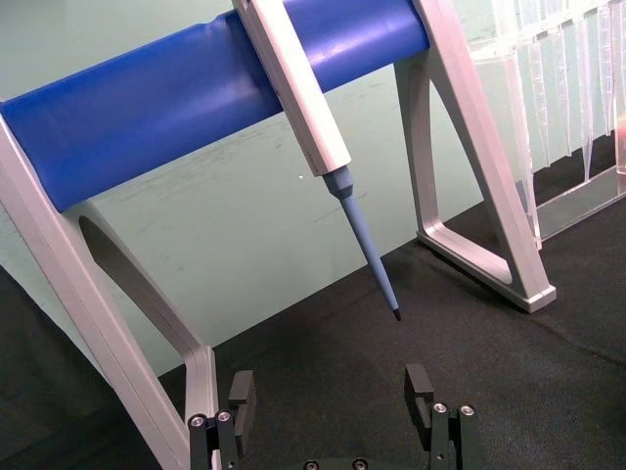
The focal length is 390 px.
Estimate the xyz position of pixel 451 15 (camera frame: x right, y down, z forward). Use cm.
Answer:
(9.0, -14.0, 25.1)

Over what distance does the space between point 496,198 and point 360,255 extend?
1.621 ft

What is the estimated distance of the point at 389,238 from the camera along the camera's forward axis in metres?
0.777

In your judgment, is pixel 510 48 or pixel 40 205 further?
pixel 510 48

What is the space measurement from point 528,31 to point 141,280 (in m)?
0.367

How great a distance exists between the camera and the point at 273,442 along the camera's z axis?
0.269m

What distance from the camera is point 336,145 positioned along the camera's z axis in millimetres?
223

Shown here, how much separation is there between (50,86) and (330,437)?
0.917 ft

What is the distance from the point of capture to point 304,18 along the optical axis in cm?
24.3

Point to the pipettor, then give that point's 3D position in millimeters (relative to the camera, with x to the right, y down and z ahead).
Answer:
[294, 88], at (-11, -79, 216)

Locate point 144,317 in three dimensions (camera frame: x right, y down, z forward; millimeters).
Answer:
(-290, 151, 653)

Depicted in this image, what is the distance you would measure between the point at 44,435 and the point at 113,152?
1.691 ft

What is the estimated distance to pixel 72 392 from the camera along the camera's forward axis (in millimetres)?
580

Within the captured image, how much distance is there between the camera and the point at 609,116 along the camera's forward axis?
42.0 centimetres

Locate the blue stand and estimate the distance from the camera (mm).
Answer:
(197, 93), 237 mm

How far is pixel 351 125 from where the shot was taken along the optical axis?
2.256ft

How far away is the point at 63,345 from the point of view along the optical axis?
0.579 metres

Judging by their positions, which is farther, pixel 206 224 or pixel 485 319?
pixel 206 224
